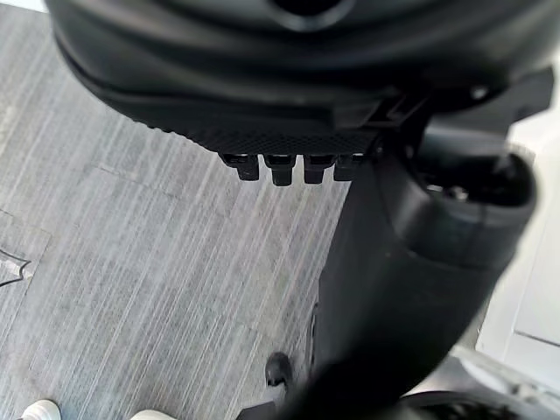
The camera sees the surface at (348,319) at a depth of 6.7 centimetres.
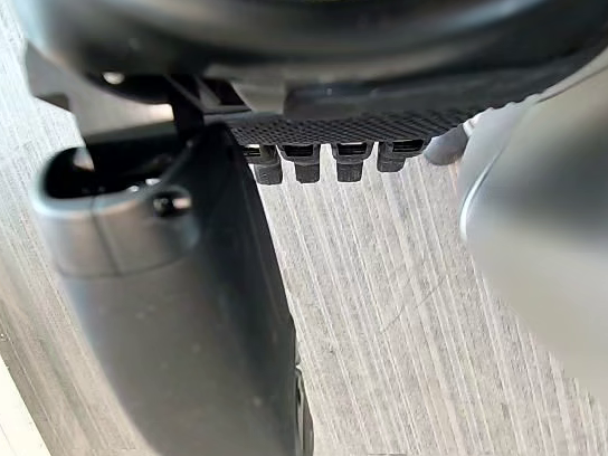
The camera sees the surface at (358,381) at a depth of 70.9 centimetres.
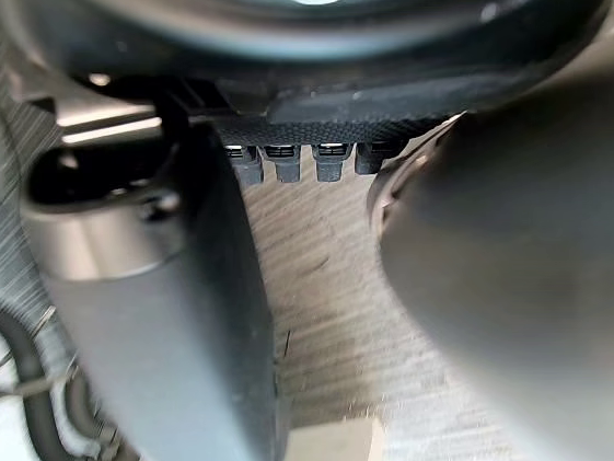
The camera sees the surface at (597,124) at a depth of 8.4 centimetres.
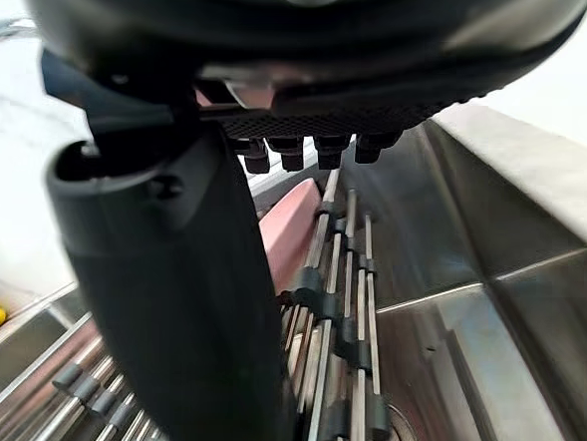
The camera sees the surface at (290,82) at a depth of 5.2 centimetres.
